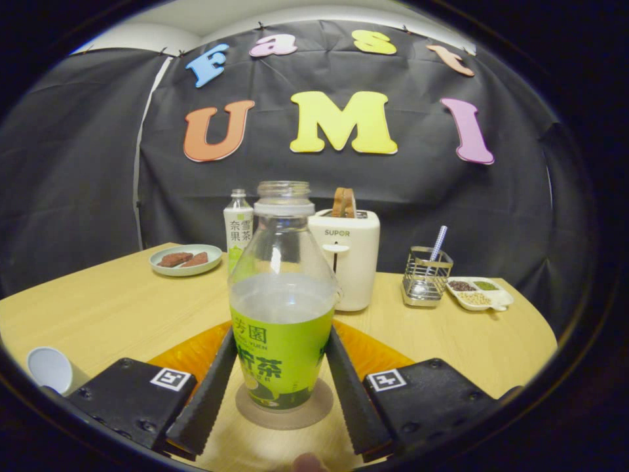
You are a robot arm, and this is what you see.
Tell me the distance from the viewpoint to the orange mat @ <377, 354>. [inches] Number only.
3.8
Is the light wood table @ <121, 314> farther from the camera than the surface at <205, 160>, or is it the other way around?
surface at <205, 160>
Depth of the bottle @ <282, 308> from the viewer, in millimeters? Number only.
96
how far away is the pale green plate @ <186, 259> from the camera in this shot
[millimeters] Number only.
508
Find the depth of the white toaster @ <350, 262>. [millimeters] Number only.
320
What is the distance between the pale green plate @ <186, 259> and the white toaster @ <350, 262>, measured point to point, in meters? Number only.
0.453
